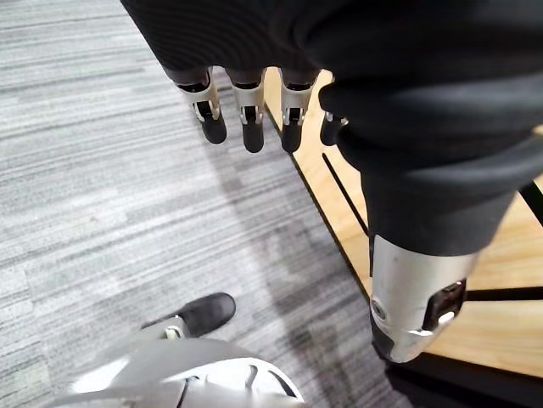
The spot at 495,118 has a depth from the camera of 47 mm.
In the comparison between the spot at 349,253 and the stand at pixel 500,256, the closer to the camera is the stand at pixel 500,256.
The distance from the camera to the carpet at pixel 102,170 is 610 mm.
The z-distance from the camera to the spot at 8,78 is 631 mm.
Looking through the camera, the spot at 162,234 is about 591 mm away.
The range offset of the spot at 111,125 beyond the spot at 355,233 is 121 mm.
Measured in 3D, the distance from the carpet at pixel 102,170 to the stand at pixel 500,256 is 764 mm.
The camera is separated from the spot at 196,226 by 615 mm.
